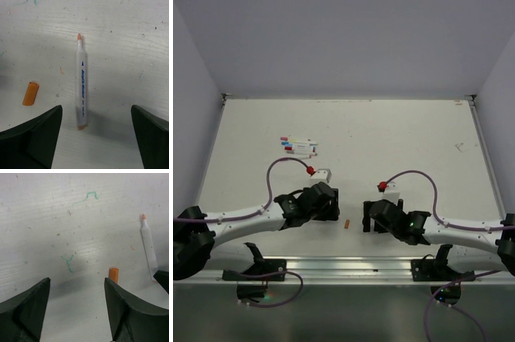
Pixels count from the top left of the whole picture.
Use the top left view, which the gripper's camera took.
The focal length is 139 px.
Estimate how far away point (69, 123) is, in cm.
17.8
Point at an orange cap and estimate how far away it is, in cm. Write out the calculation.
Pixel: (30, 93)
Opposite edges: (27, 105), (34, 82)
Span in the image = √((34 − 27)² + (105 − 82)²) = 24 px
Actual span ≈ 3.2 cm
Distance = focal length × actual span ÷ span in the image = 139 × 3.2 ÷ 24 = 18.5 cm
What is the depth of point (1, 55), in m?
0.188
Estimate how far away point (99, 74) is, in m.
0.160
